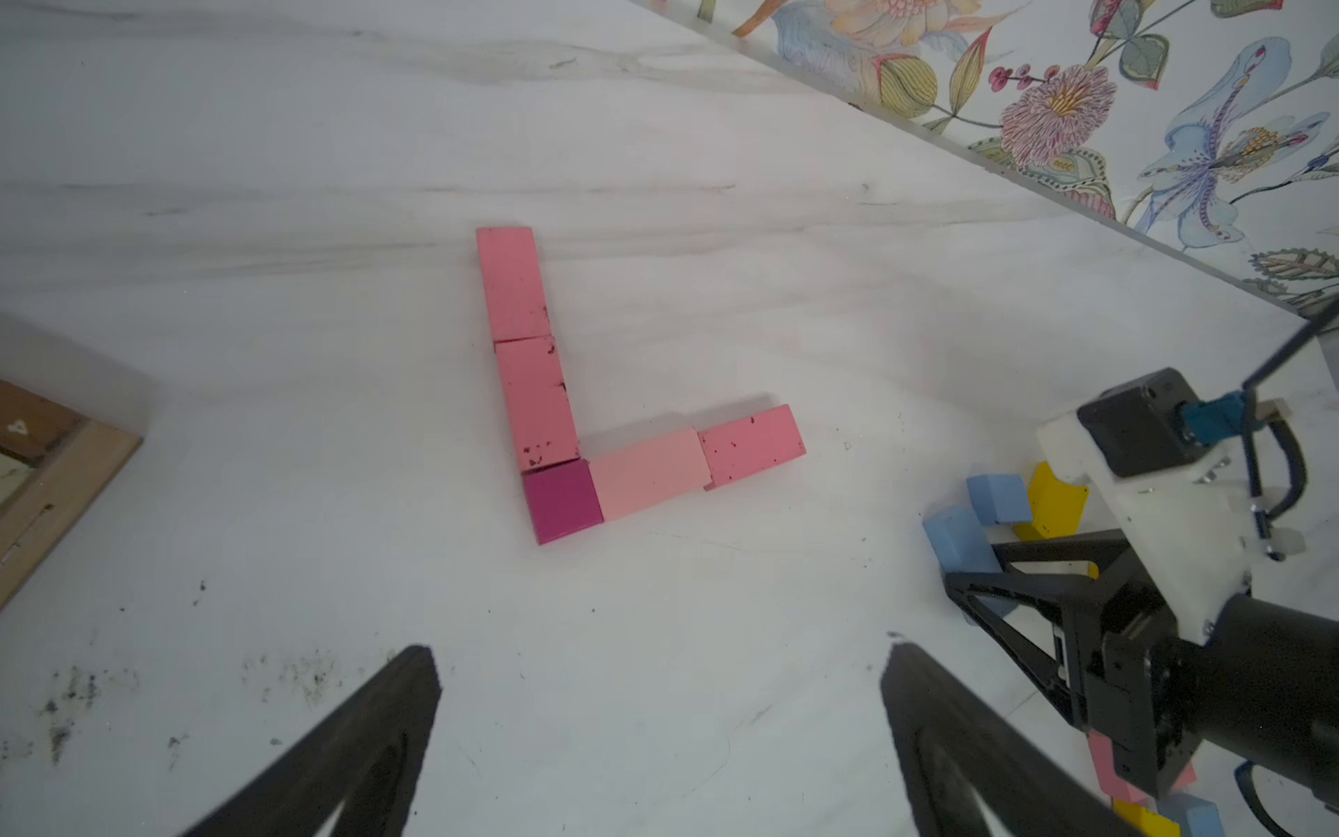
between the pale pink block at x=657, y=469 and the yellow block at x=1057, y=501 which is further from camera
The yellow block is deeper.

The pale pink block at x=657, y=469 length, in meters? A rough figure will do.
About 0.06 m.

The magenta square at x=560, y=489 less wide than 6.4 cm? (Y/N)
Y

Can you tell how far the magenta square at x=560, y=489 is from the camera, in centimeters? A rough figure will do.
22 cm from the camera.

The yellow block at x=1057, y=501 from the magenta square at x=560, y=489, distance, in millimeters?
approx 319 mm

